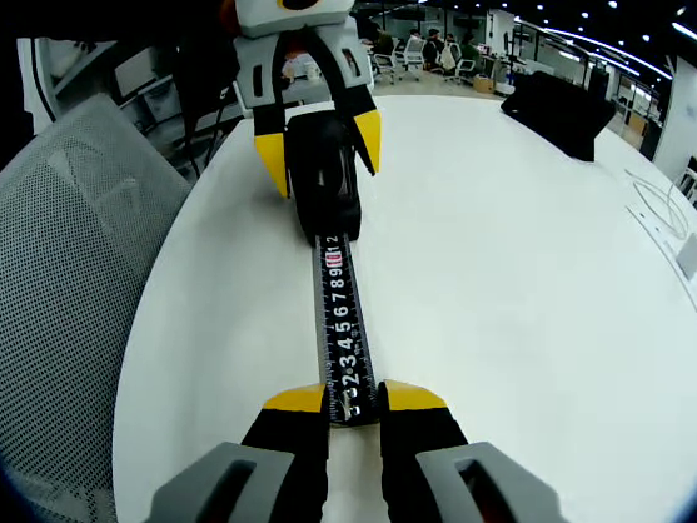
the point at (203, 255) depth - 8 inches.
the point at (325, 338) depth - 5 inches.
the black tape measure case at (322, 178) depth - 6 inches.
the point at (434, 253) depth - 7 inches.
